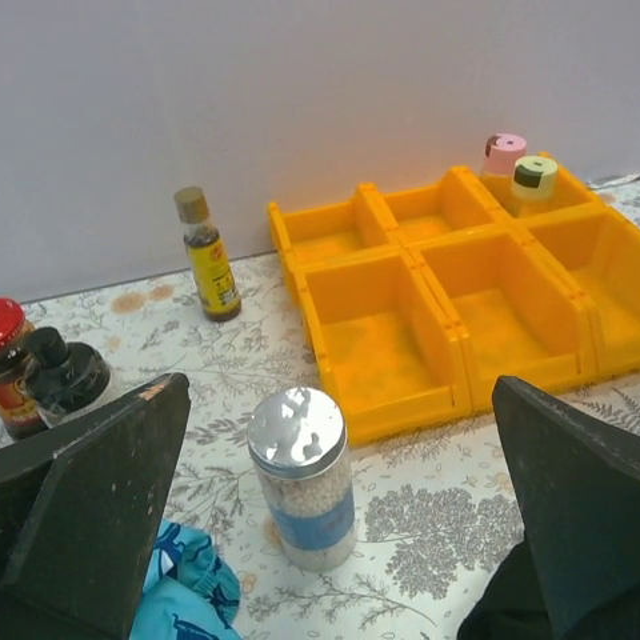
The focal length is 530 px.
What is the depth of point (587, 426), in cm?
10.2
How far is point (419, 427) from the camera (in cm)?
47.4
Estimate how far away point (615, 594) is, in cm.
8.3
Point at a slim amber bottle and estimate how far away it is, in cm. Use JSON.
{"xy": [203, 243], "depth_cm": 52.4}
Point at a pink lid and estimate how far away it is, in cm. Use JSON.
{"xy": [506, 147], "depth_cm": 62.0}
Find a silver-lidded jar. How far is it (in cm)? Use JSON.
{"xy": [295, 430], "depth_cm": 30.1}
